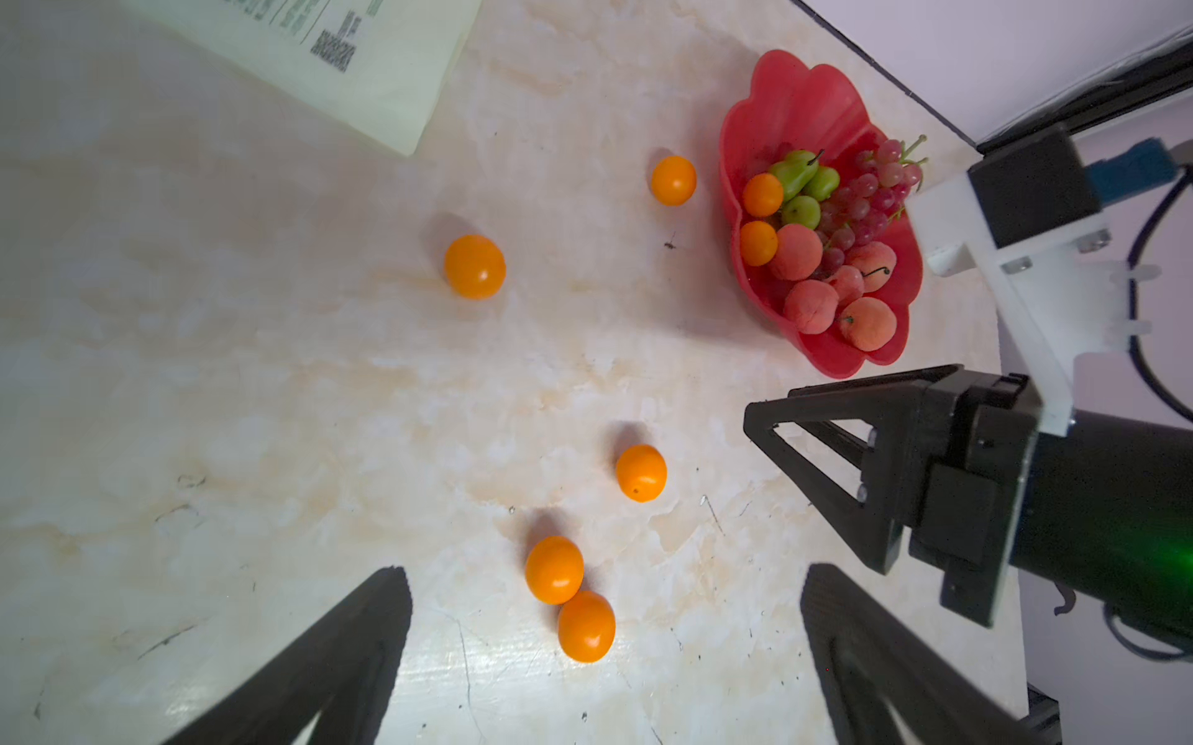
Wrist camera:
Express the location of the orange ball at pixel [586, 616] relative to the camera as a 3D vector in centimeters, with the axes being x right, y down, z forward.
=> (-0.9, 13.5, 22.9)
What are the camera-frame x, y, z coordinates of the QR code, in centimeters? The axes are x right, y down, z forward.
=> (-13.7, -14.5, 21.1)
